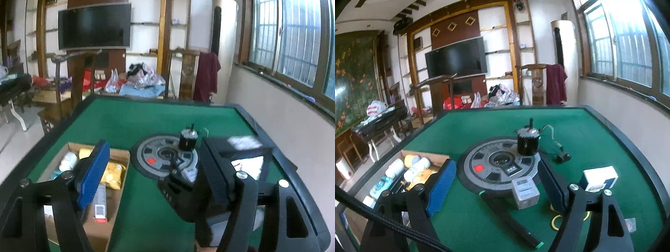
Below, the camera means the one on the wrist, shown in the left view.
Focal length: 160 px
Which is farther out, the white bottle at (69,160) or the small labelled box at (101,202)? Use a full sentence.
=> Looking at the white bottle at (69,160) and the small labelled box at (101,202), the one further back is the white bottle.
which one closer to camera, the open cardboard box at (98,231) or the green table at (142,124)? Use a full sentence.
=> Looking at the open cardboard box at (98,231) and the green table at (142,124), the camera sits closer to the open cardboard box.
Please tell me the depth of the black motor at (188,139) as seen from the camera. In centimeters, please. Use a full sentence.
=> Looking through the camera, the black motor at (188,139) is about 45.7cm away.
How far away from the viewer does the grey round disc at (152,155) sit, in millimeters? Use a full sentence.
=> Looking through the camera, the grey round disc at (152,155) is about 449mm away.
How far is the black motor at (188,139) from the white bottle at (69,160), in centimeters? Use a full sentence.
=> The vector from the black motor at (188,139) to the white bottle at (69,160) has a length of 33.9cm.
